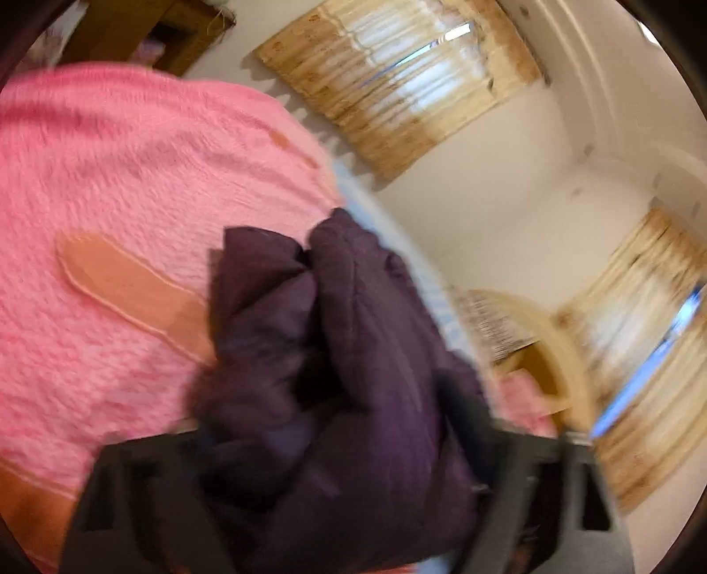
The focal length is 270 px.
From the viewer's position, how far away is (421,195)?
6.742ft

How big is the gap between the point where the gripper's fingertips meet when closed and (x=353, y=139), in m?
1.953

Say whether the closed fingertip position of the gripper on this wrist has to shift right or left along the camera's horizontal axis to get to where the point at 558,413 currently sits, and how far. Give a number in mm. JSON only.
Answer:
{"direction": "right", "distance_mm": 1125}

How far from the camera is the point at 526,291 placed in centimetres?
162.3

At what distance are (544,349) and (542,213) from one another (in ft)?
4.385

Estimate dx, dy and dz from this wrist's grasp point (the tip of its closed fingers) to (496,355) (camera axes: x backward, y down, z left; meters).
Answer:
(-1.211, 0.283, -0.861)

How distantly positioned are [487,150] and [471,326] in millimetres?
1537

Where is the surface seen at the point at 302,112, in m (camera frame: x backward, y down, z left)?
(-1.565, -1.317, 0.299)

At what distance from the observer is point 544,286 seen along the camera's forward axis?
152.4 centimetres

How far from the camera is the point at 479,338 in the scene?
53.95 inches

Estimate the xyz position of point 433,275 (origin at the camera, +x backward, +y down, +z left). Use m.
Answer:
(-1.211, -0.111, -0.412)

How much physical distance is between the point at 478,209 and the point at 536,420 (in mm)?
1920

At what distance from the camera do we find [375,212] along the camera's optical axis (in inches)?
32.90

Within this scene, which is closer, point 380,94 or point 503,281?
point 380,94

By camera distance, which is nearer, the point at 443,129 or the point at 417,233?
the point at 443,129

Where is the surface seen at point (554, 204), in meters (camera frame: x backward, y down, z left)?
(-1.773, -0.854, -1.877)

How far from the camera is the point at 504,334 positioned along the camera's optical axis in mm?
1466

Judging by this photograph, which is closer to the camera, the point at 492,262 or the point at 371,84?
the point at 371,84

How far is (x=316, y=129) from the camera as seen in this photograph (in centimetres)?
165.9

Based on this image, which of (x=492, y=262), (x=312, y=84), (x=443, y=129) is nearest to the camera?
(x=312, y=84)

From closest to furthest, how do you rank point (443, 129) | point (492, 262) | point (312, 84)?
point (312, 84)
point (443, 129)
point (492, 262)

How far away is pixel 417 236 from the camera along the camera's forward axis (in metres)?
2.296

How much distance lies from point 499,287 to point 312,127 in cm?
181.7

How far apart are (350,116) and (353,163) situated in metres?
0.377

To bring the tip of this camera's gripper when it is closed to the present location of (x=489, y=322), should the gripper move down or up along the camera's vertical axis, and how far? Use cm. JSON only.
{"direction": "down", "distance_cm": 11.5}

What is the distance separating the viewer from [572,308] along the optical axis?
4.146 ft

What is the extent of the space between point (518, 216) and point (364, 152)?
4.961 feet
